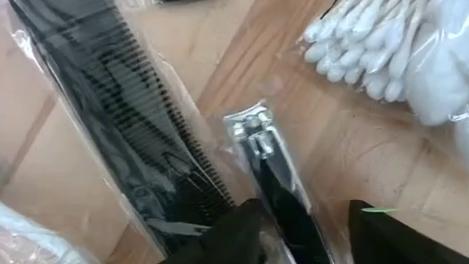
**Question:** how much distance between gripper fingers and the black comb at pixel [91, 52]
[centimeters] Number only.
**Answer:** 8.8

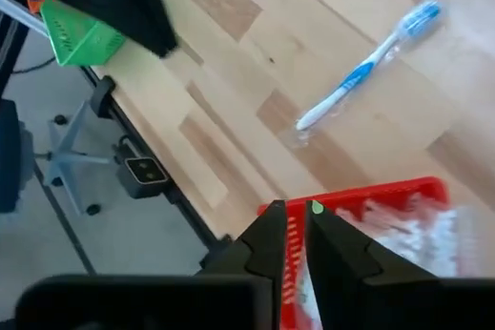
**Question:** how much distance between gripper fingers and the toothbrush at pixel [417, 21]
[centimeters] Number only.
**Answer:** 24.0

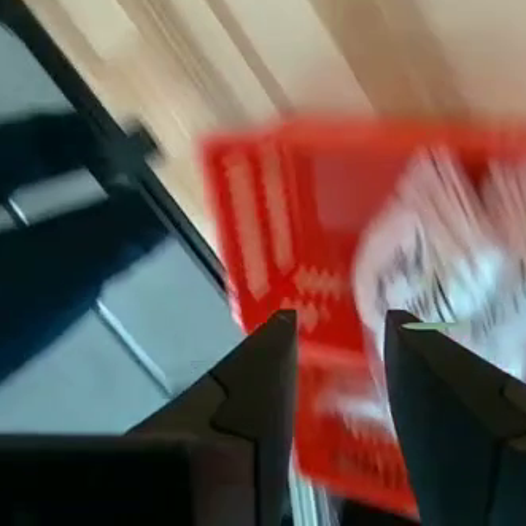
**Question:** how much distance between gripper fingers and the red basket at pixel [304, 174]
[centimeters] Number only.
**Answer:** 16.7

